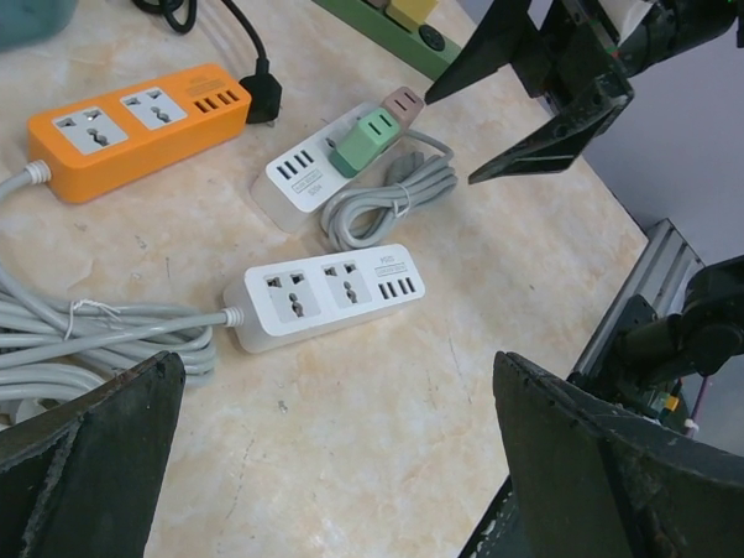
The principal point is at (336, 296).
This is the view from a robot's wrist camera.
> Estimate where the green plug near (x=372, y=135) is relative to the camera in 3D, returning x, y, z in cm with axes x right, y down, z forward.
(2.7, -12.1, 40.0)
> Where is the orange socket strip located with respect to the camera? Answer as x, y, z in cm, with axes x right, y down, z forward.
(-14.0, -10.1, 33.6)
